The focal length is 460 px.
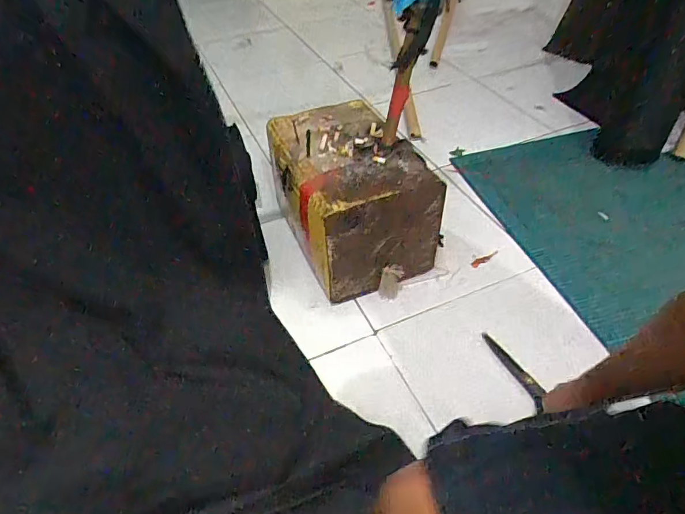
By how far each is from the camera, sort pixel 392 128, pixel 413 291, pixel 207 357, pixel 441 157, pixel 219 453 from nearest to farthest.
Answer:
pixel 219 453, pixel 207 357, pixel 392 128, pixel 413 291, pixel 441 157

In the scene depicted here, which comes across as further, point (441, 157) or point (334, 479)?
point (441, 157)

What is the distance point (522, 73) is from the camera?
5.207 feet

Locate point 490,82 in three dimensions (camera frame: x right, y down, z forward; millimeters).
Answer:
(502, -590, 1562)

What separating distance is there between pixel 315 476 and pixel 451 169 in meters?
0.838

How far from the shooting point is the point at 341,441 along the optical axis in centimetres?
69.9

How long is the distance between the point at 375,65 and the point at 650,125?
38.85 inches

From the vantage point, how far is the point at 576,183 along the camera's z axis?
1041mm

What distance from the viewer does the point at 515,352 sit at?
858 millimetres

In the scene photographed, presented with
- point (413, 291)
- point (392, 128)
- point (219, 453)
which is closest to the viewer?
point (219, 453)

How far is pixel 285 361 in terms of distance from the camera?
78.7 centimetres

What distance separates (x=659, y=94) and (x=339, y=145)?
769mm

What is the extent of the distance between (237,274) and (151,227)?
0.577 ft

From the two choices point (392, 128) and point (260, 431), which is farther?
point (392, 128)

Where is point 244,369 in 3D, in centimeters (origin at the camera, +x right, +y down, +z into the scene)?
(-16.0, 18.3, 75.6)

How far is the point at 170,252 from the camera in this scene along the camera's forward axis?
85.6cm

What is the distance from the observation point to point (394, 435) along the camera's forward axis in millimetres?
709

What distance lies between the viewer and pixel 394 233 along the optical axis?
0.861 metres

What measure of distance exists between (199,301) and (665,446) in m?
0.677

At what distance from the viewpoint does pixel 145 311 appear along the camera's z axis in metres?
0.754

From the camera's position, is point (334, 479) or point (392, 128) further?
point (392, 128)

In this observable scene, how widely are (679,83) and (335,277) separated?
0.959 m

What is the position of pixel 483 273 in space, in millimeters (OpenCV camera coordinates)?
(300, 36, 983)
